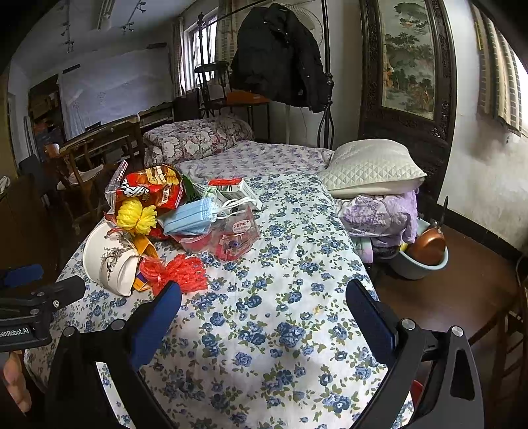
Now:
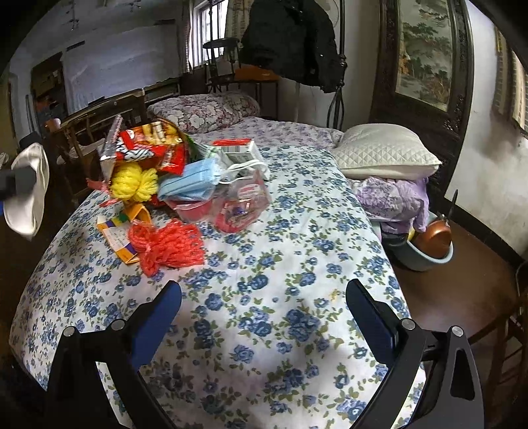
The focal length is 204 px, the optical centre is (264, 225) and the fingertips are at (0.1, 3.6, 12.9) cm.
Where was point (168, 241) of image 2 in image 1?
[177, 274]
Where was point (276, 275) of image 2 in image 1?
[267, 295]
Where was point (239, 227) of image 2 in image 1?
[236, 255]
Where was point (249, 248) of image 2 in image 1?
[245, 273]
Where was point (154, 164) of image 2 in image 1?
[154, 202]
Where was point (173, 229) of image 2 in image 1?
[180, 264]
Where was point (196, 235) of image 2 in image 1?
[199, 265]
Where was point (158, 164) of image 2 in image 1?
[157, 201]
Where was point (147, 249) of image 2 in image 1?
[158, 280]
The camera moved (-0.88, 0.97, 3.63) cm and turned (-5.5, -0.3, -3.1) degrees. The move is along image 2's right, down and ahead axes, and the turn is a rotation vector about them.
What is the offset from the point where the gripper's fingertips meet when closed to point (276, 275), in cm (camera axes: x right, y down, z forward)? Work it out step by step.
Same point in image 1: (267, 295)
Lens distortion: small
Corrected for the turn = (267, 295) rotated by (5.5, 0.3, 3.1) degrees = (265, 274)
Parallax in x = 265 − 276 = -11 px
Pixels from centre = 265 − 264 = 1 px
Depth = (focal length × move right − pixels from centre × move ahead) ÷ parallax = (204 × (-0.88) − 1 × 3.63) ÷ (-11) = (-179.52 − 3.63) ÷ (-11) = -183.15 ÷ (-11) = 16.7 cm
Right of the camera = (x − centre x) × depth ÷ focal length = (276 − 264) × 16.7 ÷ 204 = 1.0 cm
Down from the camera = (y − centre y) × depth ÷ focal length = (275 − 225) × 16.7 ÷ 204 = 4.1 cm
From the fingertips = (right, down, depth) − fingertips = (1.0, 4.1, 16.7) − (0.1, 3.6, 12.9) = (0.9, 0.5, 3.8) cm
Between the fingers? no
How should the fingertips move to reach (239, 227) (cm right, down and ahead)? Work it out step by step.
Same point in image 1: (236, 255)
Lens distortion: small
Corrected for the turn = (236, 255) rotated by (5.5, 0.3, 3.1) degrees = (236, 234)
Parallax in y = 234 − 227 = 7 px, too small to triangulate
Depth ≈ 20.4 cm
Right of the camera = (x − centre x) × depth ÷ focal length = (239 − 264) × 20.4 ÷ 204 = -2.5 cm
Down from the camera = (y − centre y) × depth ÷ focal length = (227 − 225) × 20.4 ÷ 204 = 0.2 cm
From the fingertips = (right, down, depth) − fingertips = (-2.5, 0.2, 20.4) − (0.1, 3.6, 12.9) = (-2.6, -3.4, 7.5) cm
Between the fingers? no
